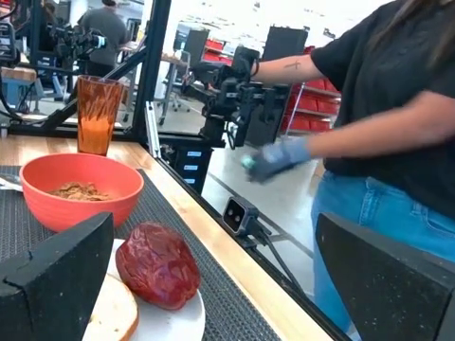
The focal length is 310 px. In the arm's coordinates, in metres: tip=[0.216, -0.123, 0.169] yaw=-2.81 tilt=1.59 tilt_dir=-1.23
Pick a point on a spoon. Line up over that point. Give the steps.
Spoon: at (9, 181)
Where the gripper would land: below the image
Gap right in the image ≈ -0.253 m
Gap up in the image ≈ 0.325 m
Image right, in the arm's axes = (cos(yaw), sin(yaw)) = (cos(-2.81), sin(-2.81)) = (-0.946, -0.326)
Image up, in the arm's axes = (-sin(yaw), cos(yaw)) = (0.326, -0.946)
Move = gap right * image right + gap up * image up = -0.253 * (-0.946, -0.326) + 0.325 * (0.326, -0.946) = (0.345, -0.225) m
New position = tip + move = (0.216, -0.123) + (0.345, -0.225) = (0.561, -0.348) m
Length of the move = sqrt(0.345^2 + (-0.225)^2) = 0.412 m
Lined up to begin with (within 0.02 m)? 0.412 >= 0.02, so no
